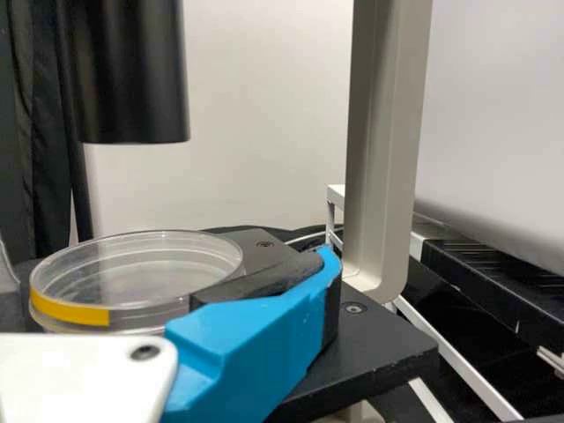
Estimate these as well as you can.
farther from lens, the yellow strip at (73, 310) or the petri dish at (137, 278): the petri dish
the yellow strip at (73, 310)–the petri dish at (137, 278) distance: 1 in
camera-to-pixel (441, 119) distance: 13 in
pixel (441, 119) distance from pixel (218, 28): 32 in
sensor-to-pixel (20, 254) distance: 37 in
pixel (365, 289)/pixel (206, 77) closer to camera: pixel (365, 289)
